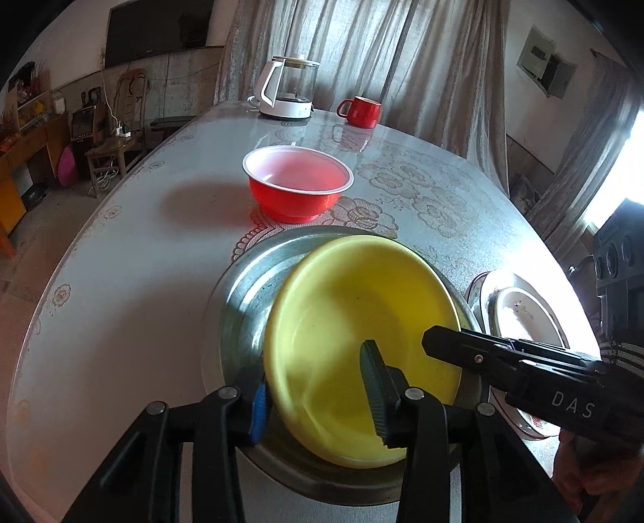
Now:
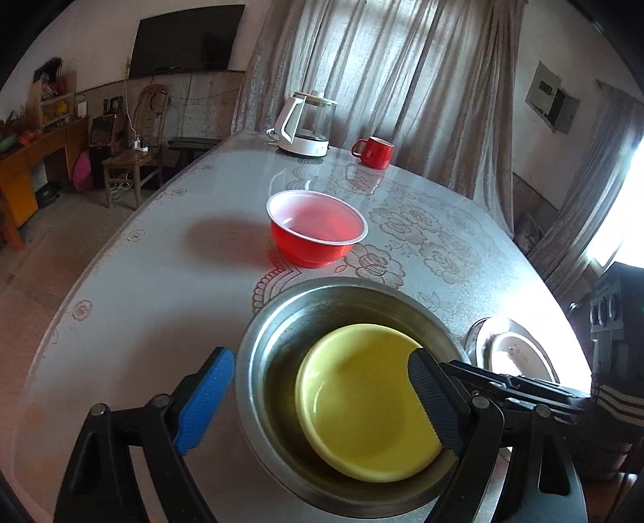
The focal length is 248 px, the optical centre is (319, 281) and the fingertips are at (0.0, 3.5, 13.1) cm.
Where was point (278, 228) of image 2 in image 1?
[257, 182]
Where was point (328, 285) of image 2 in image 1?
[308, 235]
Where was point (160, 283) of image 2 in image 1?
[137, 254]
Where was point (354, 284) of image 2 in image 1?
[339, 232]
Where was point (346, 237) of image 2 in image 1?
[330, 187]
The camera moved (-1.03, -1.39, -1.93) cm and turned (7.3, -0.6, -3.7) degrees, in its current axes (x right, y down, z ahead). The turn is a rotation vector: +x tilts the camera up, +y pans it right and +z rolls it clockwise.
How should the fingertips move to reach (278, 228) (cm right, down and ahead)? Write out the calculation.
In image 1: (257, 182)
Lens distortion: too large to triangulate
Estimated depth ~ 24.2 cm
Right of the camera ~ -4.1 cm
Down from the camera ~ -5.3 cm
From the fingertips = (right, down, depth) - fingertips = (-4.1, -5.3, 24.2) - (0.0, 3.5, 13.1) = (-4.1, -8.8, 11.1) cm
Between the fingers? no
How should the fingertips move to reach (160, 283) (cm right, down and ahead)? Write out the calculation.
In image 1: (137, 254)
Lens distortion: too large to triangulate
Estimated depth ~ 21.1 cm
Right of the camera ~ -16.0 cm
Down from the camera ~ 0.2 cm
From the fingertips = (right, down, depth) - fingertips = (-16.0, 0.2, 21.1) - (0.0, 3.5, 13.1) = (-16.0, -3.3, 8.0) cm
Between the fingers? no
